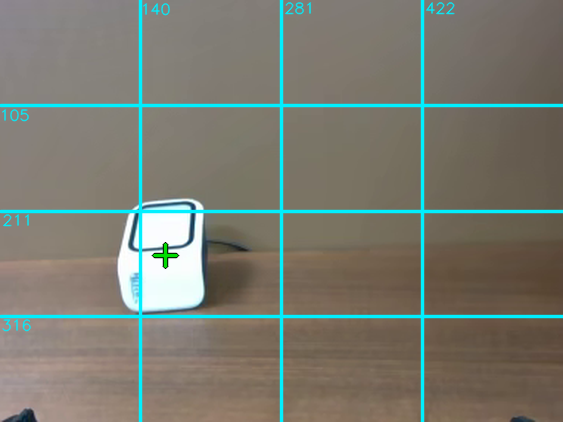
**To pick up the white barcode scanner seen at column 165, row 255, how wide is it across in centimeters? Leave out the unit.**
9

